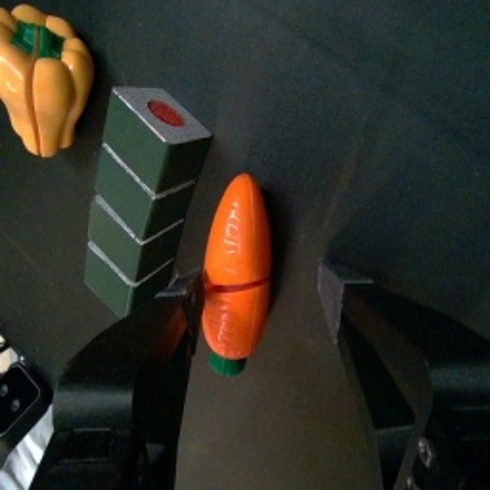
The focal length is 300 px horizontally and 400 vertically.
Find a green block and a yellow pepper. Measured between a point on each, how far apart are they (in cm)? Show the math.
Green block: at (136, 259), depth ≈ 15.7 cm
Yellow pepper: at (46, 71), depth ≈ 15.4 cm
Gap across the image ≈ 8.6 cm
Depth gap = 15.7 − 15.4 = 0.3 cm
Total distance = √(gap across the image² + depth gap²) = √(8.6² + 0.3²) = 8.6 cm
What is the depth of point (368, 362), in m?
0.114
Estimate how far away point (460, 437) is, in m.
0.066
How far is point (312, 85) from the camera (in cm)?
13.2
